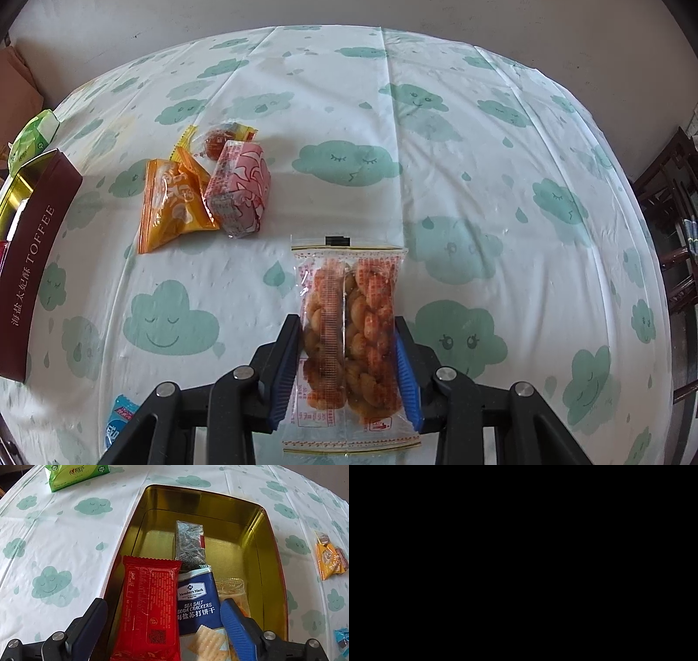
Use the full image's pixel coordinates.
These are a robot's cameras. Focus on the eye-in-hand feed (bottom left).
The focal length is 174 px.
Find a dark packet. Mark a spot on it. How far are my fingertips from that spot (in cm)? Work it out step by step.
Where the fingertips would meet: pixel (163, 599), depth ~ 13.1 cm
Dark packet: pixel (189, 543), depth ~ 19.9 cm
Ahead = object depth - fingertip depth = 19.9 - 13.1 = 6.8 cm
Right of the fingertips ~ 3.0 cm
Down from the fingertips ~ -4.7 cm
Straight-line distance = sqrt(ahead**2 + right**2 + down**2) = sqrt(6.8**2 + 3.0**2 + (-4.7)**2) = 8.8 cm
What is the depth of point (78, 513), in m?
0.26
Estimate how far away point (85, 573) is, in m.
0.20
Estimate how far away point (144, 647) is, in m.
0.13
